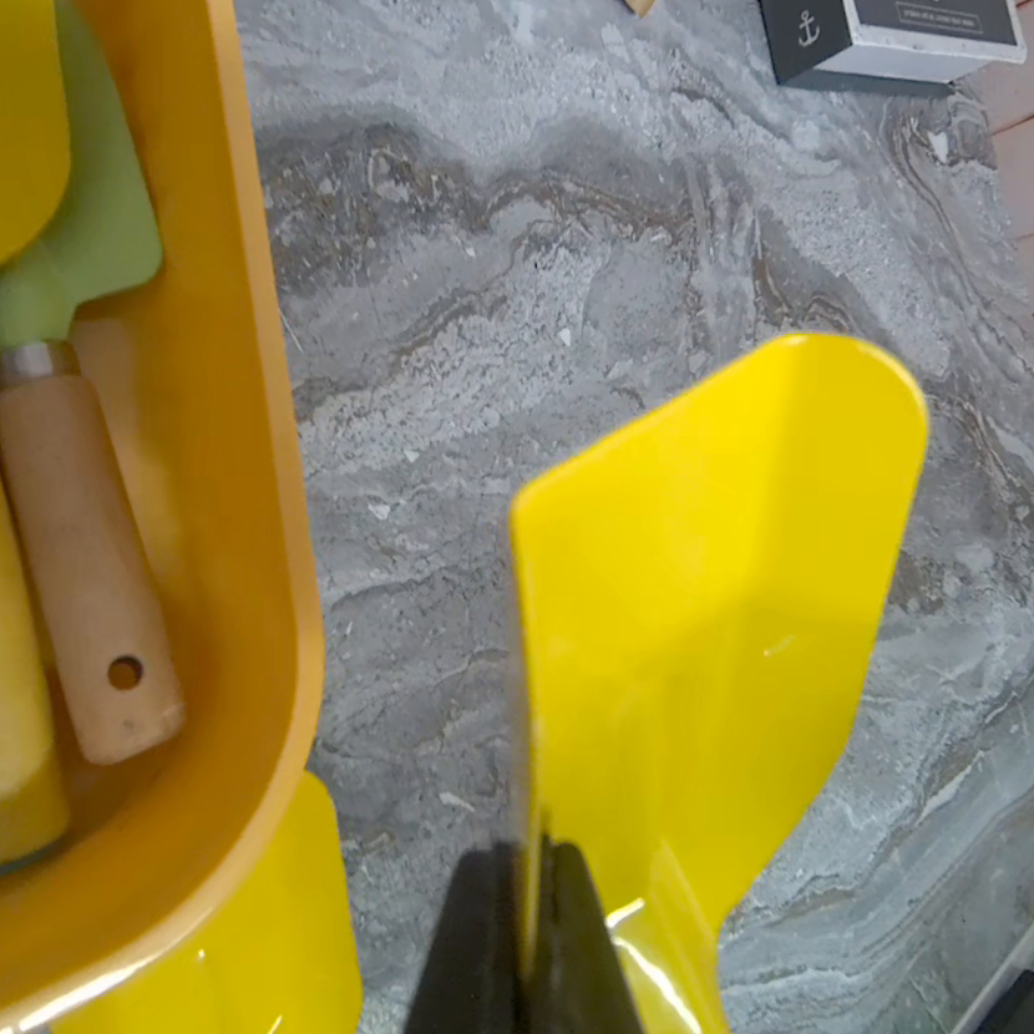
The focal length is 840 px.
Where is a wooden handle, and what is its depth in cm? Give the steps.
Position in the image: (104, 617)
Endpoints: (38, 378), (139, 751)
Size in pixels = sqrt((139 - 38)**2 + (751 - 378)**2) = 386 px
Actual size ~ 7.9 cm
Depth = focal length * actual size / size in pixels = 840 * 7.9 / 386 = 17.2 cm
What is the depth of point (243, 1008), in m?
0.21
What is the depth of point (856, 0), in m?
0.37
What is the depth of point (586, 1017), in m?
0.07
